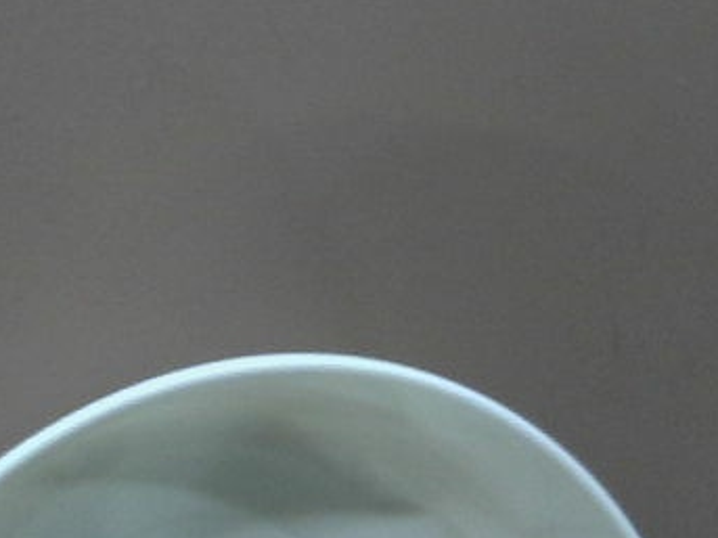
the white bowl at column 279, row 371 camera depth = 12.0 cm.
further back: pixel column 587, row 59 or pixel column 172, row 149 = Pixel column 587, row 59.
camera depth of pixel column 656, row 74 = 19.8 cm.
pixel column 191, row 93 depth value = 16.1 cm.
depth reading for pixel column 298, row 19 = 16.9 cm.
